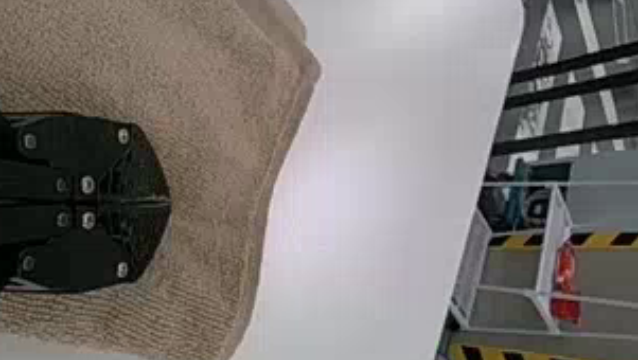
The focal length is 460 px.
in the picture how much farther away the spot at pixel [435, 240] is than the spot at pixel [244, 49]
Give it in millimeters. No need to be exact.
185mm

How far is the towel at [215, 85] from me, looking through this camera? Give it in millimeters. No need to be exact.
231mm

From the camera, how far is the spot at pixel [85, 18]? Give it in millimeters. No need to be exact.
192mm

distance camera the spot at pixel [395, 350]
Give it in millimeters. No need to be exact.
365mm

